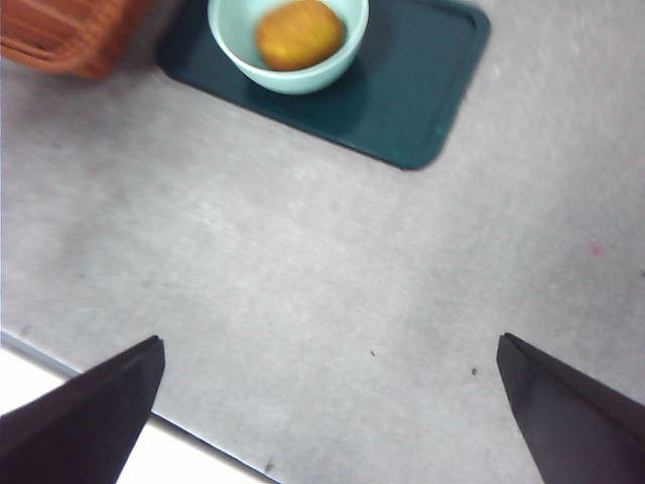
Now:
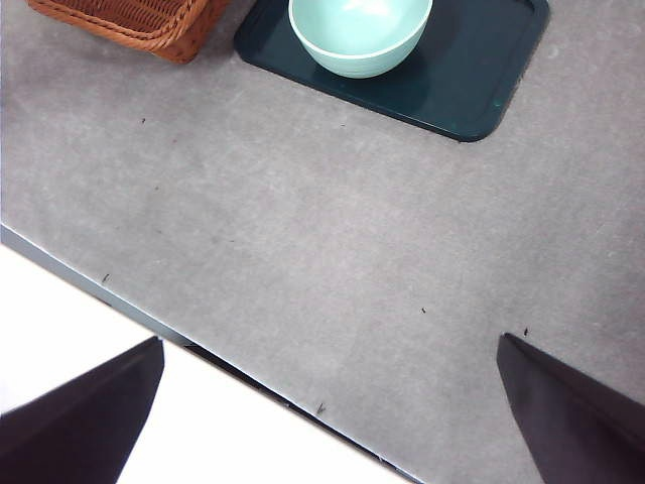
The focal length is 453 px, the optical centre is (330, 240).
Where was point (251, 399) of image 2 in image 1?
[194, 460]
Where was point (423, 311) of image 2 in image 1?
[373, 353]
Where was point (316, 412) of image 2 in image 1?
[265, 469]
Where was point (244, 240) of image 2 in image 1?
[179, 283]
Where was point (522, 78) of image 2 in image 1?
[464, 101]
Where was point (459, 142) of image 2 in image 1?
[402, 171]
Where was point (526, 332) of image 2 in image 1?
[474, 371]
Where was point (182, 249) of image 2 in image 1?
[110, 296]
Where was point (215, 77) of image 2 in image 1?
[137, 95]
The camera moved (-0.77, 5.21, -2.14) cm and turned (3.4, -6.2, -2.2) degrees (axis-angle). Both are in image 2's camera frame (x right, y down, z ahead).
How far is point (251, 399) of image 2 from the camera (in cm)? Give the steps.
Match in image 1: (194, 460)
Lens distortion: small
Without the rotation = (194, 460) rotated by (-3.4, 6.2, 2.2) degrees = (234, 483)
Parallax in y = 483 - 399 = 84 px
Pixels from centre = 483 - 240 = 243 px
Depth = (focal length * move down - pixels from centre * move ahead) / parallax = (453 * 5.21 - 243 * (-2.14)) / 84 = (2360.13 - (-520.02)) / 84 = 2880.15 / 84 = 34.3 cm
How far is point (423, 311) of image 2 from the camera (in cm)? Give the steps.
Match in image 1: (373, 353)
Lens distortion: small
Without the rotation = (373, 353) rotated by (-3.4, 6.2, 2.2) degrees = (419, 387)
Parallax in y = 387 - 311 = 76 px
Pixels from centre = 387 - 240 = 147 px
Depth = (focal length * move down - pixels from centre * move ahead) / parallax = (453 * 5.21 - 147 * (-2.14)) / 76 = (2360.13 - (-314.58)) / 76 = 2674.71 / 76 = 35.2 cm
